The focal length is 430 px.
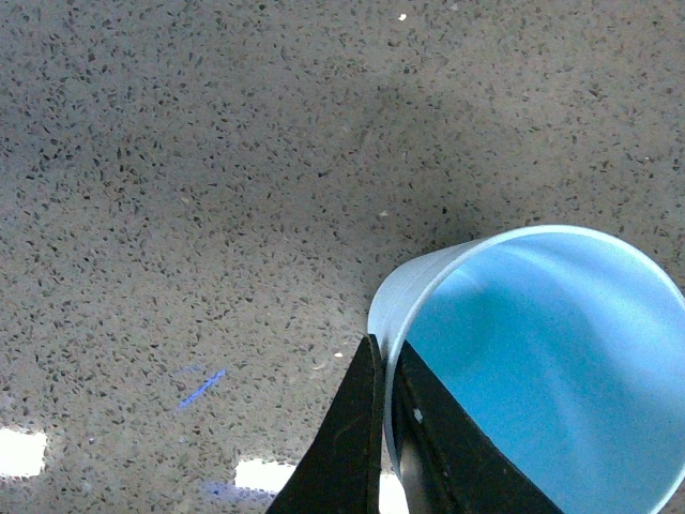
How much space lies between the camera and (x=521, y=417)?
0.436 feet

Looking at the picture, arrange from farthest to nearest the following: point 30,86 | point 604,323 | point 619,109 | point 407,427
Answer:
point 619,109, point 30,86, point 604,323, point 407,427

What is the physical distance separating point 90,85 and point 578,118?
20.5 cm

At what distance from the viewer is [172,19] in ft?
0.55

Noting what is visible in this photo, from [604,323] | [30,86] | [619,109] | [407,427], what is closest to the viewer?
[407,427]

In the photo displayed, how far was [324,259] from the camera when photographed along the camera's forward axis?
7.00 inches

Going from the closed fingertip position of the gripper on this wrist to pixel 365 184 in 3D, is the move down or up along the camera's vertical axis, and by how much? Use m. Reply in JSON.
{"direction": "up", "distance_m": 0.054}

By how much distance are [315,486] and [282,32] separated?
0.563 feet

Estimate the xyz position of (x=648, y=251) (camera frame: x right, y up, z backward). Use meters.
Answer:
(0.139, 0.005, -0.192)

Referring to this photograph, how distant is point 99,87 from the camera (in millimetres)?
165

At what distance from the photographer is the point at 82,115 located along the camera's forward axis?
164mm

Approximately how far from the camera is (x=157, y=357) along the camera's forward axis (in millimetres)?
169

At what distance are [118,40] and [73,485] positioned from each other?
0.17 m

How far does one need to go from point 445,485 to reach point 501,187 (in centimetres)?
15.2

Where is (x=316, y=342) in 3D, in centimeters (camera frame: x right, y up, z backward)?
(-1.1, -3.3, -17.7)

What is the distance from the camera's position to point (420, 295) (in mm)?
85

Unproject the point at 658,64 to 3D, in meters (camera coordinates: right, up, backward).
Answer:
(0.145, 0.091, -0.194)

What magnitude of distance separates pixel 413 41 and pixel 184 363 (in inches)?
6.48

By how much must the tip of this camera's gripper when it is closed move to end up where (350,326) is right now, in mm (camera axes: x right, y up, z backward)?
(-5, -5, -77)

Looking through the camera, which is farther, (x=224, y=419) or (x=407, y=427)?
(x=224, y=419)

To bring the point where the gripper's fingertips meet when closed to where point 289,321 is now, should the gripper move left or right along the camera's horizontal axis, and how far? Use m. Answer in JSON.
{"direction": "left", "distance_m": 0.031}

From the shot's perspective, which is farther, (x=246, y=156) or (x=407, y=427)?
(x=246, y=156)

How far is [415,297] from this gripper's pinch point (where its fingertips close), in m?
0.02

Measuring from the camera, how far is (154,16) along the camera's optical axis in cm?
16.7

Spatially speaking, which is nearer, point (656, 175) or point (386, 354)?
point (386, 354)

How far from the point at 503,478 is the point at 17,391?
18.1cm

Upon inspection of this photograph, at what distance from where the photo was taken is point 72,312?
165 mm
